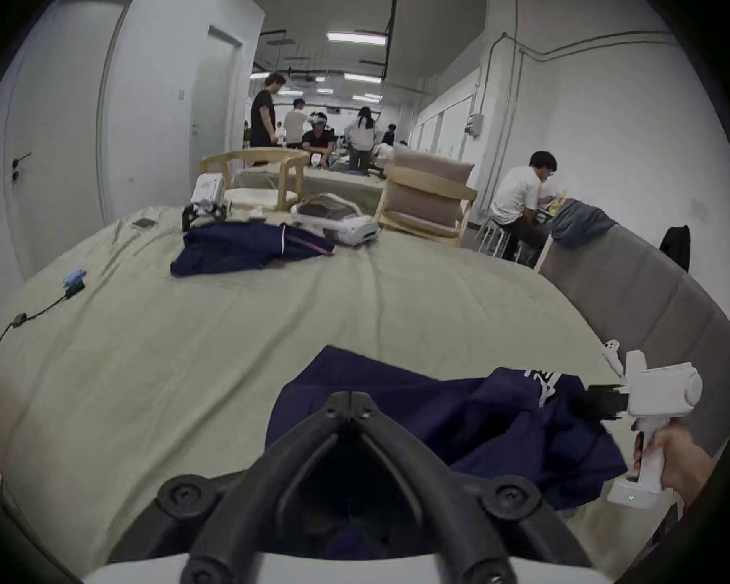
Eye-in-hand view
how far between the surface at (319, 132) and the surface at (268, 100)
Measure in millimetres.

~828 millimetres

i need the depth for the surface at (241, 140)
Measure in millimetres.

The camera is 2742 millimetres from the surface at (241, 140).

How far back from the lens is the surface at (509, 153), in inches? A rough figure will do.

107 inches.

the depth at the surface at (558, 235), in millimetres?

It's roughly 743 millimetres from the lens.

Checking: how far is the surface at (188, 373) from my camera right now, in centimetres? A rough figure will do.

The depth is 25 centimetres.

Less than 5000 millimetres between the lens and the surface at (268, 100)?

yep

